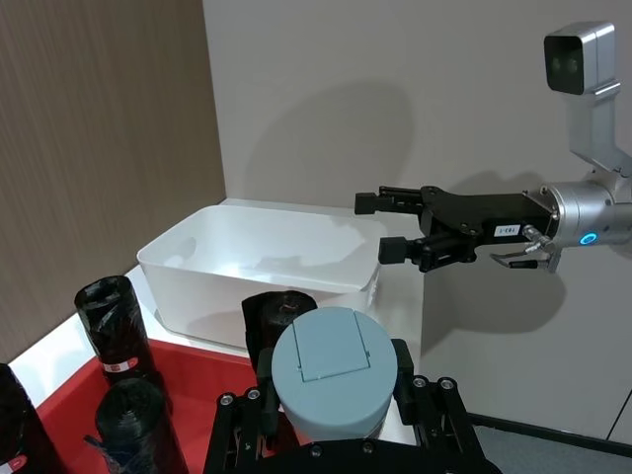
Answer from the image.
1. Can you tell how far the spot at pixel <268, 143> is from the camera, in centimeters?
Roughly 90.1 centimeters from the viewpoint.
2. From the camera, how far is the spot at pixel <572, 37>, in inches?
About 10.0 inches.
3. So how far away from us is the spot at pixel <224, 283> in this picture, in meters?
Close to 0.442 meters.
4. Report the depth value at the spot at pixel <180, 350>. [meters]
Depth: 0.398 meters.
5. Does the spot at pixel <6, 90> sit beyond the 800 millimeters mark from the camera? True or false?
false
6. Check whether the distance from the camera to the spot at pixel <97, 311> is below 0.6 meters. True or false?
true
